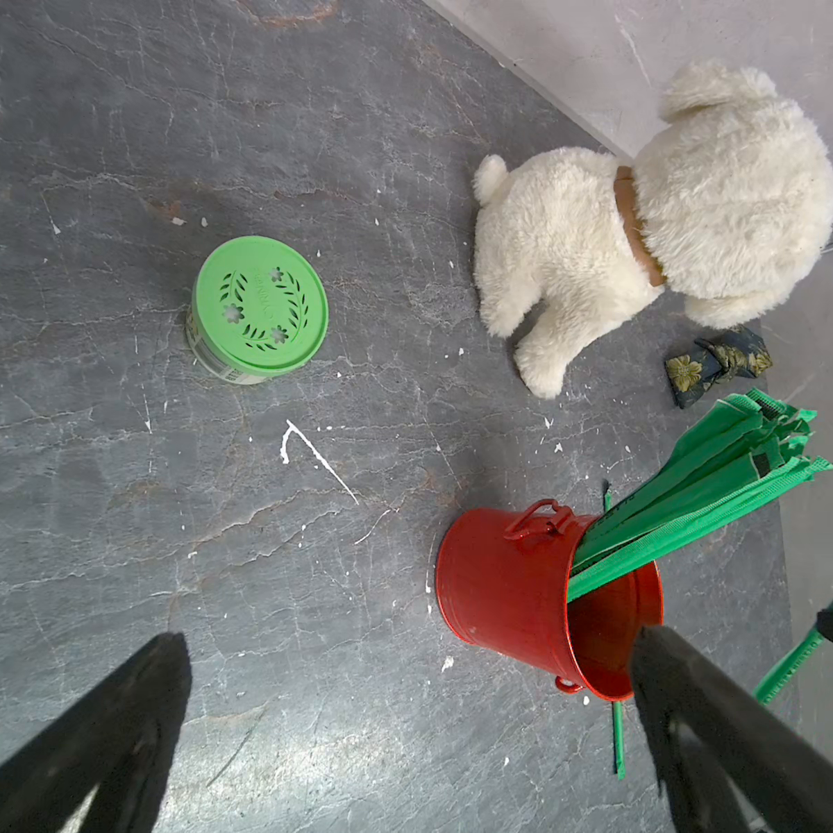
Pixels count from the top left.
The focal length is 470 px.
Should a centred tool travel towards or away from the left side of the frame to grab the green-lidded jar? Towards.
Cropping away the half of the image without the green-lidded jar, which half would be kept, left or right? Left.
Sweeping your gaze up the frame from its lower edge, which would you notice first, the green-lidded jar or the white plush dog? The green-lidded jar.
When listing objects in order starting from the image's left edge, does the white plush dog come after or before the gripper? After.
